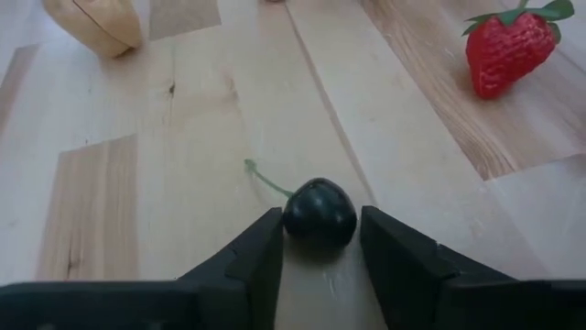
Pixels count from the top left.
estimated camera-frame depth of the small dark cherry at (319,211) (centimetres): 10
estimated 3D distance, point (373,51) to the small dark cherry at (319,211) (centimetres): 11
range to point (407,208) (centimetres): 12
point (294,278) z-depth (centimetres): 11
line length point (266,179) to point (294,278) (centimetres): 4
